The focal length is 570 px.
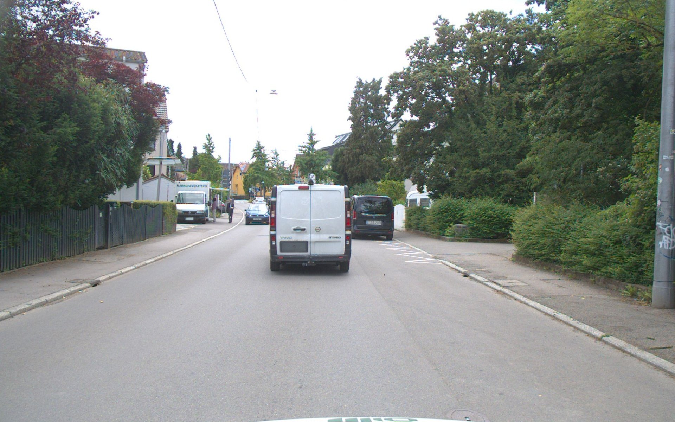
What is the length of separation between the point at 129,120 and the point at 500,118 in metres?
20.1

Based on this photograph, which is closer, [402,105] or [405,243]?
[405,243]

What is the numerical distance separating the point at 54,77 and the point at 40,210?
326 centimetres

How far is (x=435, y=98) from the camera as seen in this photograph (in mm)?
28984

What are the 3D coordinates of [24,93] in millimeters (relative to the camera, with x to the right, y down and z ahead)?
(-6040, -2057, 10779)

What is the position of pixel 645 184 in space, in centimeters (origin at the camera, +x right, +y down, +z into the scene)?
(526, -38, 986)

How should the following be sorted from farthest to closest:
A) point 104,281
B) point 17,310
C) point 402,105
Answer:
point 402,105 → point 104,281 → point 17,310

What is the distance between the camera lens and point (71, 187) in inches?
545

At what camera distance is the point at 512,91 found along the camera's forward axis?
1074 inches

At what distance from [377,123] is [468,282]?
48.7 m

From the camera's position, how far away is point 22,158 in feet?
38.3

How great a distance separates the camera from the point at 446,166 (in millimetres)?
27202

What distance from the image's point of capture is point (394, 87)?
29222mm

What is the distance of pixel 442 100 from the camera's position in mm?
29055

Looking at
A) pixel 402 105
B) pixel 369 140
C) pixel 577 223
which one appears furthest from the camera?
pixel 369 140

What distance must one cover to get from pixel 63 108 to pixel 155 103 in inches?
181

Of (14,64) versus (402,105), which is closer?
(14,64)

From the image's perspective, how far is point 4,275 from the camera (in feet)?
37.1

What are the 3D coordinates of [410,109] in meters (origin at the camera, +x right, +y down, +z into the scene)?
(3.31, -4.59, 27.94)

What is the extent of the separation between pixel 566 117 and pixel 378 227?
10.7 m

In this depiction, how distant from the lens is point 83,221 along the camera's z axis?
1567cm

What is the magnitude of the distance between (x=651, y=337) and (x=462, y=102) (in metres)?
20.4

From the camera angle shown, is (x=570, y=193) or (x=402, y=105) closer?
(x=570, y=193)
